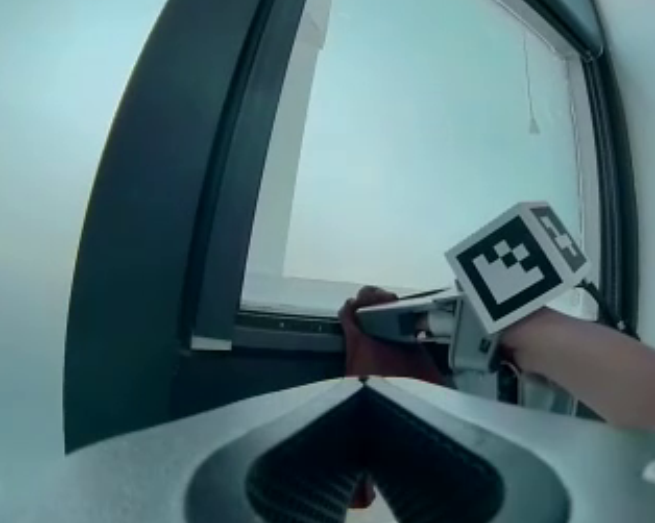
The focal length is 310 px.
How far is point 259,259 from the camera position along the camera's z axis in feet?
1.133

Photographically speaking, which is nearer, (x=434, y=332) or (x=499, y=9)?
(x=434, y=332)

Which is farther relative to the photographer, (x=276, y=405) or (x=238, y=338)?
(x=238, y=338)

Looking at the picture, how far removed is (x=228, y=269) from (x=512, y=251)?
208 millimetres

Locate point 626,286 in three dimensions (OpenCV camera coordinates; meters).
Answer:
(0.691, 0.076, 0.557)

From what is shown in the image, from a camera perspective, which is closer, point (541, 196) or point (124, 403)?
point (124, 403)

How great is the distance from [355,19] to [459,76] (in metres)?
0.215

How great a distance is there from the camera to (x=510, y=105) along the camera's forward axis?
52.9 cm

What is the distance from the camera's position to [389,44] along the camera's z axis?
0.415 meters

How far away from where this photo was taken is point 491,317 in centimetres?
18.6

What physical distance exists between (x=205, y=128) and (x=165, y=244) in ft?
0.296

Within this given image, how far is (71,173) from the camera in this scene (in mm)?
274

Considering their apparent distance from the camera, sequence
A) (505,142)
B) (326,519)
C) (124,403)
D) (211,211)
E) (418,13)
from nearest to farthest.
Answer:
(326,519), (124,403), (211,211), (418,13), (505,142)

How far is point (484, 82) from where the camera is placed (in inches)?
19.69

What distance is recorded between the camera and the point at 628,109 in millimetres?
567

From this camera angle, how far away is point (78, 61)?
26.4cm

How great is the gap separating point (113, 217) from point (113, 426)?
14.5 cm

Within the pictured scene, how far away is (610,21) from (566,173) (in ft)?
1.896

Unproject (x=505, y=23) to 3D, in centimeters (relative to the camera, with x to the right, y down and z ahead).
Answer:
(41.2, -55.1, 54.5)

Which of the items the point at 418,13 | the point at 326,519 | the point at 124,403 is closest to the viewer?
the point at 326,519

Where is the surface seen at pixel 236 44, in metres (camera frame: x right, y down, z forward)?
(-0.078, -0.177, 0.221)

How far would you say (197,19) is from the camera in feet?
0.680

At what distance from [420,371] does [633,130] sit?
0.887m
